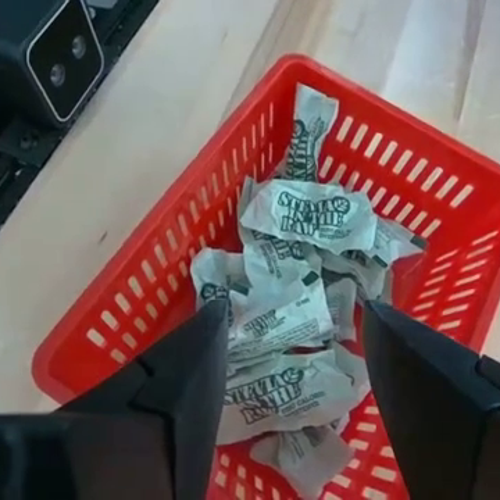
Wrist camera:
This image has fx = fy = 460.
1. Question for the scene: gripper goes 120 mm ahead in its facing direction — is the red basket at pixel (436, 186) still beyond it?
no
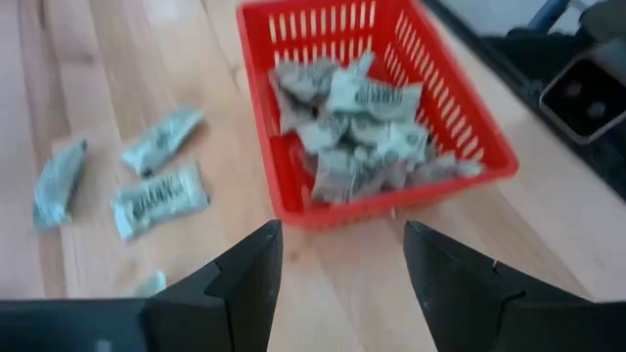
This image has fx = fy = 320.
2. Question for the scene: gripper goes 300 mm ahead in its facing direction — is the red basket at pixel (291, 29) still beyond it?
no
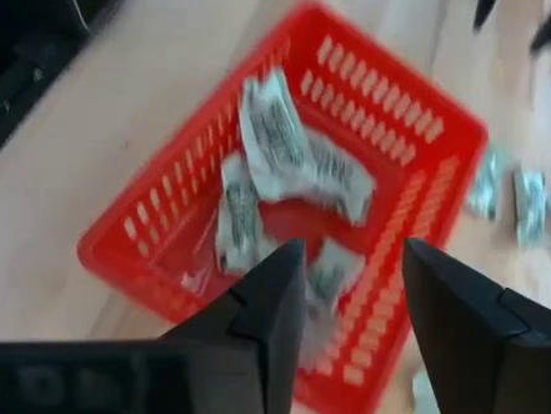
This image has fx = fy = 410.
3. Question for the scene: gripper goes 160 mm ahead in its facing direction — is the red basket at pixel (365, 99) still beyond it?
no
